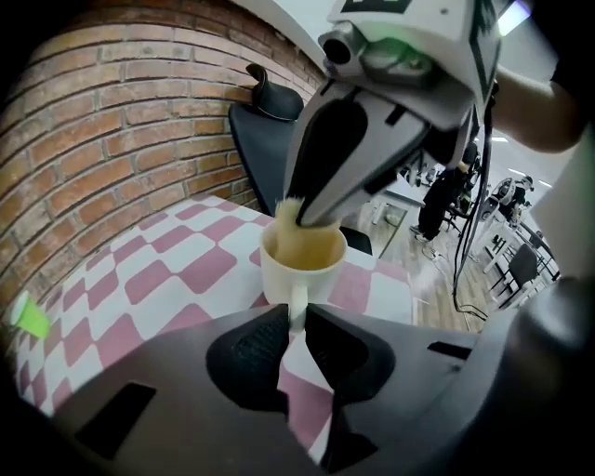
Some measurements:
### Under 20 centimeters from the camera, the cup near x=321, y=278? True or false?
True.

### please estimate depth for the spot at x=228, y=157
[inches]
Roughly 18.1 inches.

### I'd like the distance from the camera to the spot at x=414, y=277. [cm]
Roughly 115.4 centimeters.

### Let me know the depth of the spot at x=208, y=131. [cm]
Roughly 34.7 centimeters.

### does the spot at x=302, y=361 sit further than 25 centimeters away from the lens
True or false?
False.

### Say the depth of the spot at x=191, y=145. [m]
Roughly 0.320 meters.

